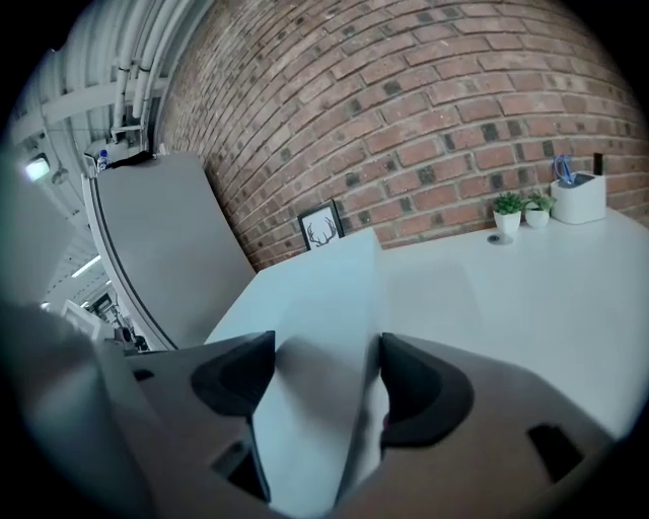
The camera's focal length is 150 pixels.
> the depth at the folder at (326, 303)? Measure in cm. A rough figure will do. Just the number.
11
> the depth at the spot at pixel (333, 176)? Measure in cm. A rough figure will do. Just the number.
43
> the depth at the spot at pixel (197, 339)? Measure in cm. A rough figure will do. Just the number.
48
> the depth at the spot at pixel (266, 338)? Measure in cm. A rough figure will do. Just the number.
8
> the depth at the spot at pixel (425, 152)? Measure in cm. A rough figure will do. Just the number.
29
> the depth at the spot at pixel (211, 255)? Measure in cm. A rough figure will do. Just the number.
60
